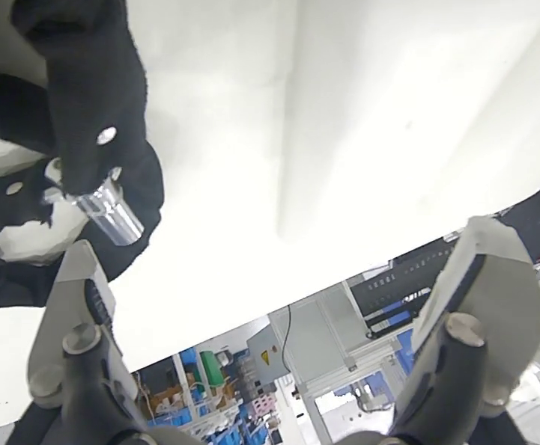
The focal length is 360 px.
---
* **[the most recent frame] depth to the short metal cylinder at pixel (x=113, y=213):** 148 mm
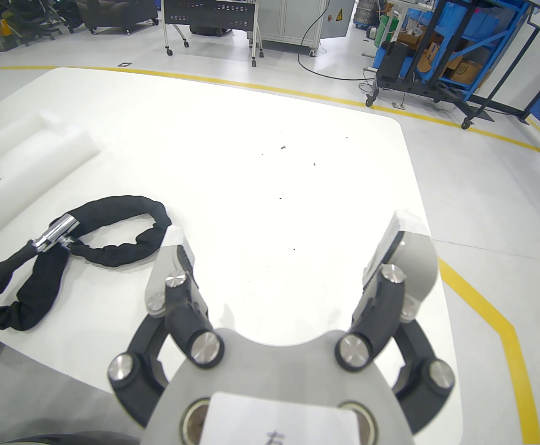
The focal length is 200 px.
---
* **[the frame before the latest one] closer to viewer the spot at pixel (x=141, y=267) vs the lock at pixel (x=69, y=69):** the lock at pixel (x=69, y=69)
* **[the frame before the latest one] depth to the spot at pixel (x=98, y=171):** 127 mm
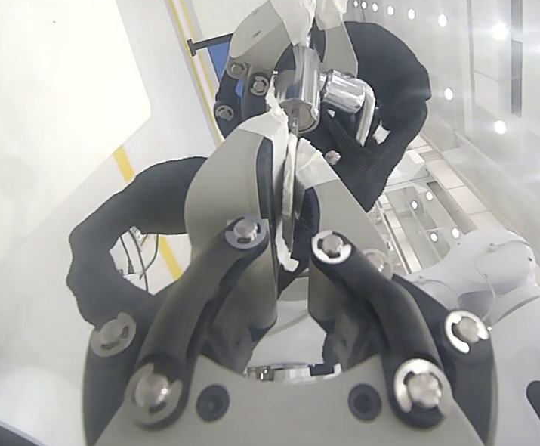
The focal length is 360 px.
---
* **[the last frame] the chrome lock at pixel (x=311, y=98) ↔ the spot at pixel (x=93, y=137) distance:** 452 mm
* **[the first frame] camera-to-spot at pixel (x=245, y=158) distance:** 214 mm
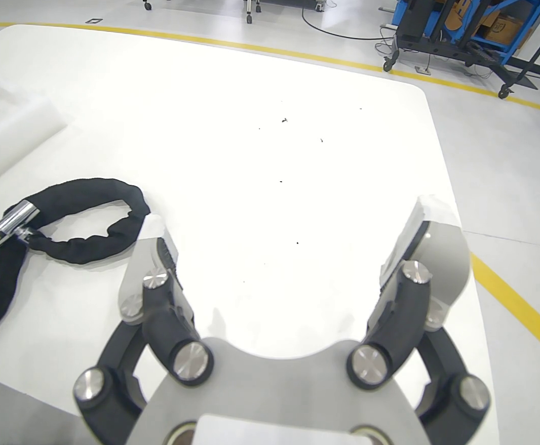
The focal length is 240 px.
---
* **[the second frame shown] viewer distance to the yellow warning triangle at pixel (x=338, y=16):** 2648 mm
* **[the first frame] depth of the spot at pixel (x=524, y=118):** 217 mm
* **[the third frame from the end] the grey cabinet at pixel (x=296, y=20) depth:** 2456 mm
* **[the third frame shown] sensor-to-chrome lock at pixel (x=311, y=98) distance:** 138 mm
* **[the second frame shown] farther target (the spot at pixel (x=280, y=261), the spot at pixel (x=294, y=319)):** the spot at pixel (x=280, y=261)
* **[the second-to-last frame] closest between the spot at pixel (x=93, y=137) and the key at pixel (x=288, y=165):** the key at pixel (x=288, y=165)
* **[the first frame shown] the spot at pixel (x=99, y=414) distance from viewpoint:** 70 mm
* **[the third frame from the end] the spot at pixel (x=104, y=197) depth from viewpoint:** 265 mm
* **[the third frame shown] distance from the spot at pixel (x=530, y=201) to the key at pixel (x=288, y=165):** 5768 mm
